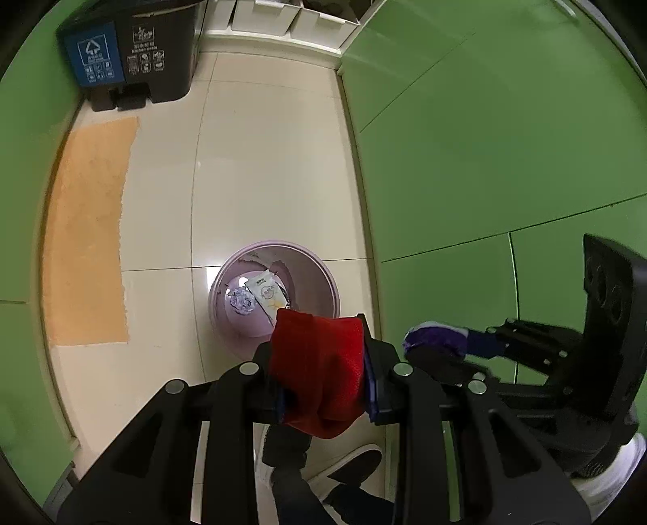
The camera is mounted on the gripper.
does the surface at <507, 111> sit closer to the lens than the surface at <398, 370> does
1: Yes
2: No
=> 2
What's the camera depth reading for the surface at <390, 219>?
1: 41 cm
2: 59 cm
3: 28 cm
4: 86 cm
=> 2
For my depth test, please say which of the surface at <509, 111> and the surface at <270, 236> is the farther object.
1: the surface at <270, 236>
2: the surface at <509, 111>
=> 1
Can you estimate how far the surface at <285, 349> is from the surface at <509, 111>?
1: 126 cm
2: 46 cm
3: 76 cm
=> 2
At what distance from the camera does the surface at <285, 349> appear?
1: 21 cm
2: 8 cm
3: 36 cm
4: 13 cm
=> 2
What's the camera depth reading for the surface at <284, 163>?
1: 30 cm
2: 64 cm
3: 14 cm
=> 2
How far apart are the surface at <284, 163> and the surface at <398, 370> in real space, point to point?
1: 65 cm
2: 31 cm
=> 1
